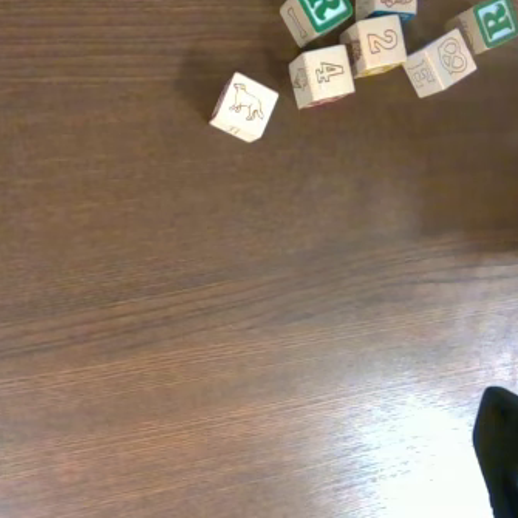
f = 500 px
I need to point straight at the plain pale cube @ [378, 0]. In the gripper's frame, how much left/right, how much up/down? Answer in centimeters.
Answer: right 9.2 centimeters, up 6.9 centimeters
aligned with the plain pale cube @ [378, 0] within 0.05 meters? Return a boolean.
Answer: false
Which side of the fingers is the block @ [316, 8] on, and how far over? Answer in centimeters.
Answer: right 5.1 centimeters
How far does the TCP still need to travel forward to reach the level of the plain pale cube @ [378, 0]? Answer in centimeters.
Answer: roughly 28.0 centimeters
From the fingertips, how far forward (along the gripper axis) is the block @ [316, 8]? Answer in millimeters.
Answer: roughly 269 millimeters
